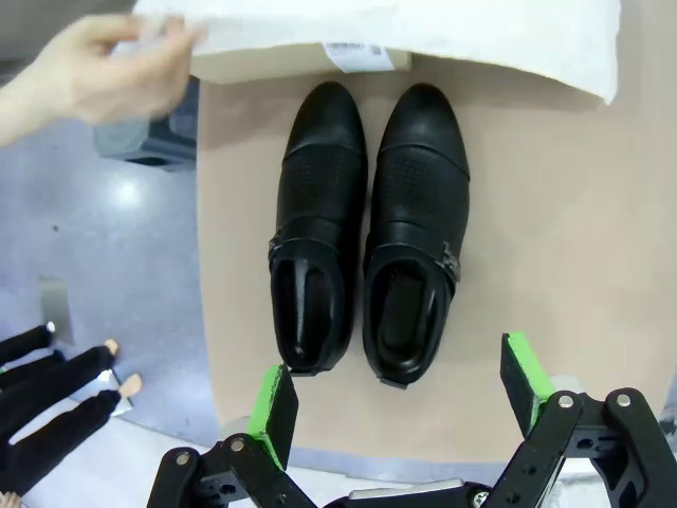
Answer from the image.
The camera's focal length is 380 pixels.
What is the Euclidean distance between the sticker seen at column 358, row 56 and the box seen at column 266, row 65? Best guess: 9.2 centimetres.
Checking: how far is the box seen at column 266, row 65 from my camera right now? The camera is 33.1 centimetres from the box seen at column 266, row 65.
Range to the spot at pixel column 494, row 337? Looks like 38.3 centimetres.
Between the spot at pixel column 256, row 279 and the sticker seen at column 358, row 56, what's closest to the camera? The sticker seen at column 358, row 56.
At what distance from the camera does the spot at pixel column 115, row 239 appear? Roughly 155.5 centimetres from the viewpoint.
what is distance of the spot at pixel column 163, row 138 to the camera That's 101.4 centimetres.
